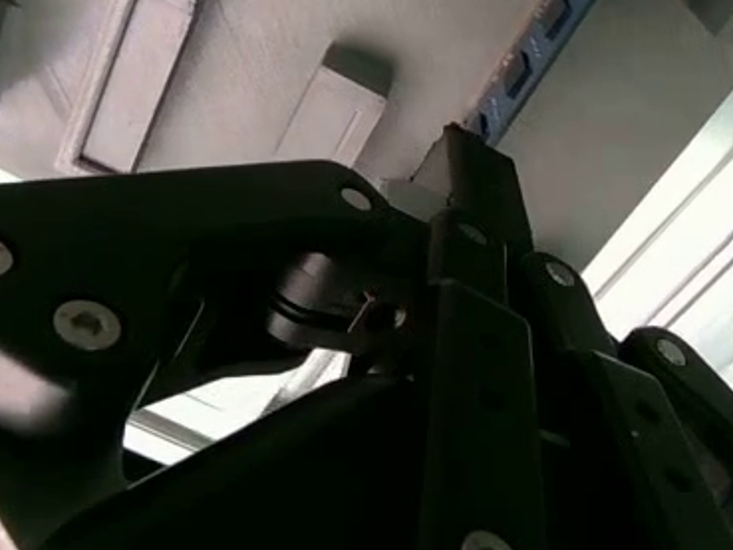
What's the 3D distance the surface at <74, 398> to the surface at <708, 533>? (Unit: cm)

6.2

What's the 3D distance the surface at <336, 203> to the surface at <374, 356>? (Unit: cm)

2.4

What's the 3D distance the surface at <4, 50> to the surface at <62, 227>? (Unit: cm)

13.1

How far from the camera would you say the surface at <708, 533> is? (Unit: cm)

7.7

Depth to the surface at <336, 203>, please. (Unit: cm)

11.6

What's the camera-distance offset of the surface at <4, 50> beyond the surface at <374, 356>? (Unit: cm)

8.7

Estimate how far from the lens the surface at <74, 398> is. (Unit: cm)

7.1

